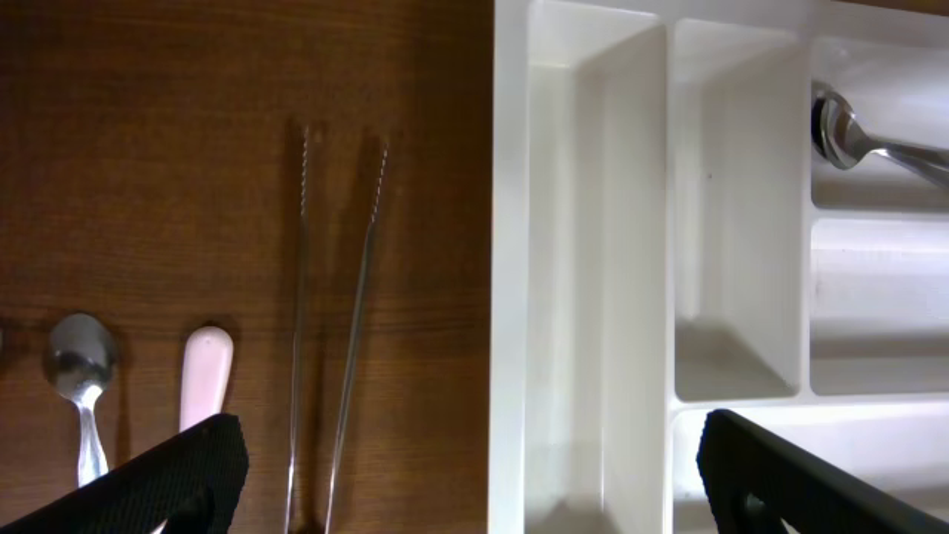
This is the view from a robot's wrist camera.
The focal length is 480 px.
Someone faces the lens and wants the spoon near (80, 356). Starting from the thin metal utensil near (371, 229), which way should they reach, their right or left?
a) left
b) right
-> b
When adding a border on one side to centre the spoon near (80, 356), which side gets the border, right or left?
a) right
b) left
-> b
